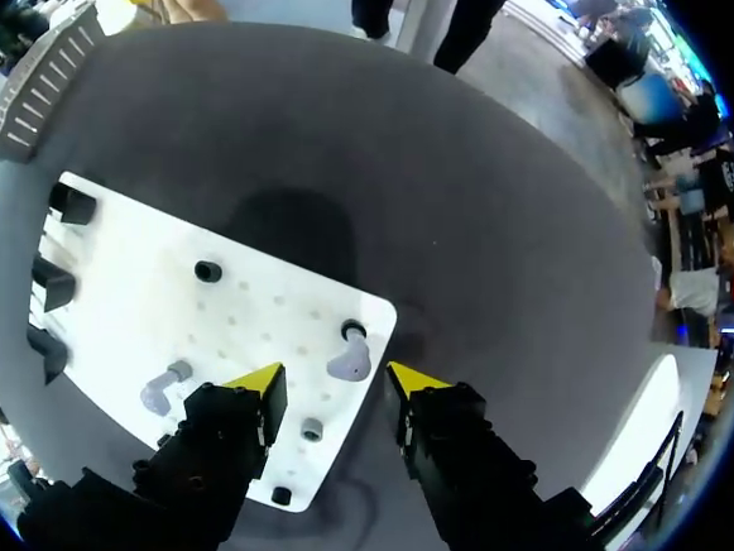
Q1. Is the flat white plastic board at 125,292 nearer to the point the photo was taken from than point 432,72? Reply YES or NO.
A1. YES

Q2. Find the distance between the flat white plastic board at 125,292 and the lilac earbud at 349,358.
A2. approximately 14.2 cm

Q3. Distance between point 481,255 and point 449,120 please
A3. approximately 9.1 cm

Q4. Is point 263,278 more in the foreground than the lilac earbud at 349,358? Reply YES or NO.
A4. NO

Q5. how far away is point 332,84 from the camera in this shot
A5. approximately 14.1 cm

